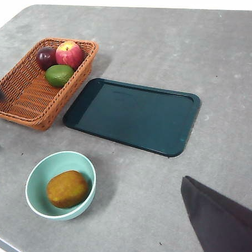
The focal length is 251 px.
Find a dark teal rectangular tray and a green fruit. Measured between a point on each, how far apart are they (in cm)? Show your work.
Dark teal rectangular tray: pixel (132, 115), depth: about 53.8 cm
Green fruit: pixel (59, 75), depth: about 60.0 cm
Offset across the image: about 19.1 cm
Depth offset = 60.0 - 53.8 = 6.2 cm
Distance = sqrt(offset across the image^2 + depth offset^2) = sqrt(19.1^2 + 6.2^2) = 20.1 cm
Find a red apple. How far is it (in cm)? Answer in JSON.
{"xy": [68, 53], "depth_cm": 61.8}
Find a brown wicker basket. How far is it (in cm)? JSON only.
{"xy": [25, 97], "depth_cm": 64.6}
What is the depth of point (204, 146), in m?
0.456
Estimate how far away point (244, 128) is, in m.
0.463
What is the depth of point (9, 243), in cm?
42.3
